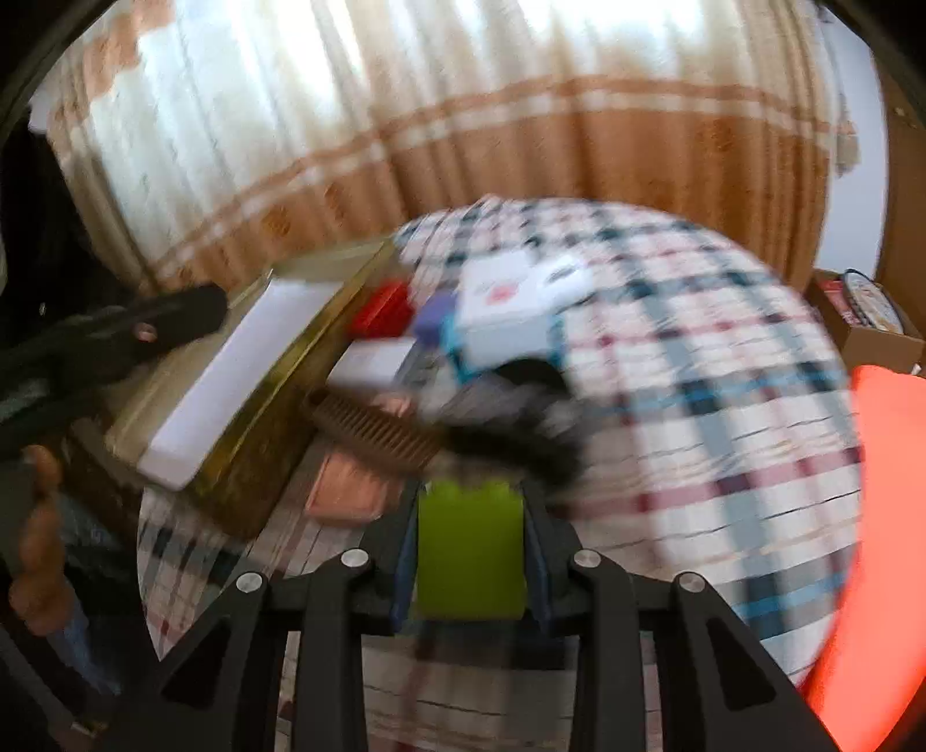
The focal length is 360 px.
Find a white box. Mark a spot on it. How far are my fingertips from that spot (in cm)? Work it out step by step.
Where the fingertips would meet: at (469, 496), depth: about 12.9 cm
White box: at (503, 319), depth: about 14.8 cm
Forward = object depth - fingertip depth = 14.8 - 12.9 = 1.9 cm
Right of the fingertips: about 1.4 cm
Down from the fingertips: about -7.0 cm
Distance = sqrt(forward^2 + right^2 + down^2) = sqrt(1.9^2 + 1.4^2 + (-7.0)^2) = 7.4 cm
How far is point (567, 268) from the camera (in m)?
0.211
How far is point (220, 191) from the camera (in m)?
0.589
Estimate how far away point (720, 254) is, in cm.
22.7
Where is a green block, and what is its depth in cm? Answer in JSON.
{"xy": [470, 531], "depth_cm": 10.0}
